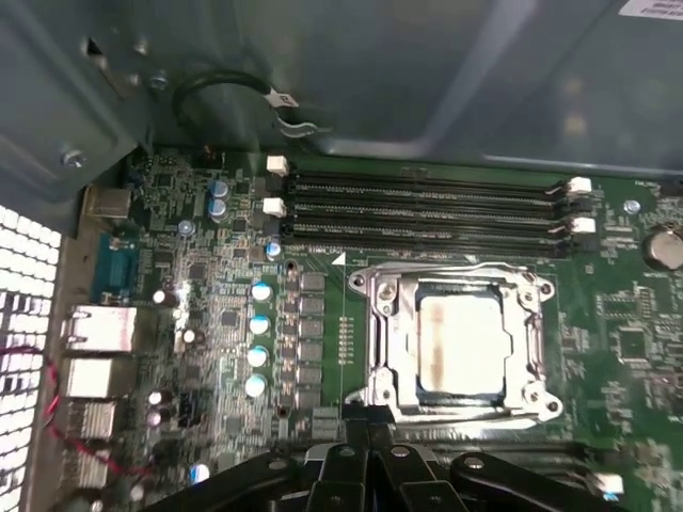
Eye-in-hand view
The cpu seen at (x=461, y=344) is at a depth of 7.7 in.
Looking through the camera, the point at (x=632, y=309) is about 8.5 in away.
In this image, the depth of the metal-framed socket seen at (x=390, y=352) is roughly 7.6 in.
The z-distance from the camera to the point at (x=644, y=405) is 8.1 in.
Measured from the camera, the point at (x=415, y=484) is 3.8 in away.
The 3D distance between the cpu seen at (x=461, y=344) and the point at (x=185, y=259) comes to 5.3 in.
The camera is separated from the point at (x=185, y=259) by 7.8 in.
